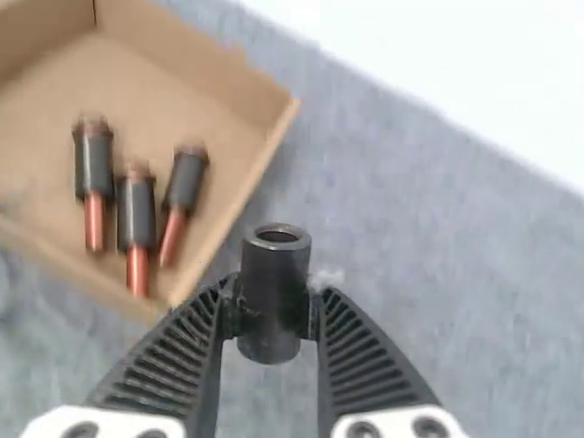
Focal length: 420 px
What depth would a depth sensor at the camera report for the spot at 189,88? A rough figure will do. Reply in plain English. 28 centimetres, roughly.
Is the spot at 551,140 at a shallower depth than the spot at 483,15? No.
Checking: how far is the spot at 518,19 from the spot at 551,140? A rough figure will do. Reply in plain English. Just about 12 centimetres.
What's nearer the camera in this picture, the spot at 514,356 or the spot at 518,19? Reply in plain English. The spot at 514,356 is closer.
